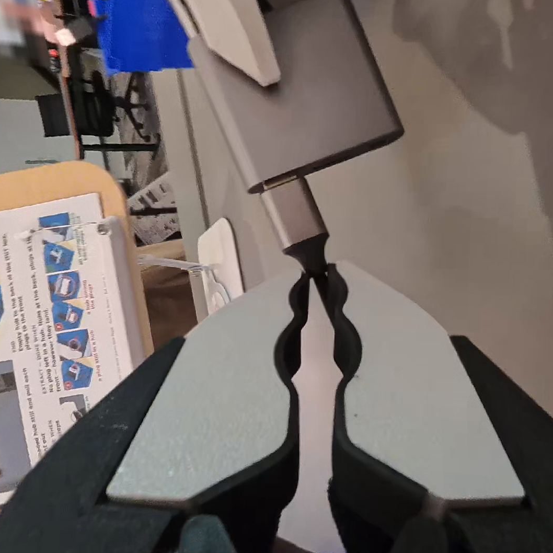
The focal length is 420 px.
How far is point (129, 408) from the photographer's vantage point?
7.9 cm

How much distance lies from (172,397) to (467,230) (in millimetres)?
155

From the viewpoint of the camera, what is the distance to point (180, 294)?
1817mm

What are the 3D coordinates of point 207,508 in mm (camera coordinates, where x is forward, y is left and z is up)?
(62, 10, -35)

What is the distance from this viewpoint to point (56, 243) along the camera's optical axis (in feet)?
1.427

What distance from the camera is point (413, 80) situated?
204 millimetres

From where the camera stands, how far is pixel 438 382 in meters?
0.079

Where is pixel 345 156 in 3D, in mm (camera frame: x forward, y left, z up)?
(138, -23, 39)

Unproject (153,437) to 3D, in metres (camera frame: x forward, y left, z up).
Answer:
(0.073, 0.021, -0.028)

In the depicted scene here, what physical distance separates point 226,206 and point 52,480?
17.59 inches

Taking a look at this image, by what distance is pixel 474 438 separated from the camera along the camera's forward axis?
2.65 inches

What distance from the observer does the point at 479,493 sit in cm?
5.9

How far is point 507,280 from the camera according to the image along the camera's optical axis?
0.169 m

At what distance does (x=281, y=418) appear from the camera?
7.4 cm
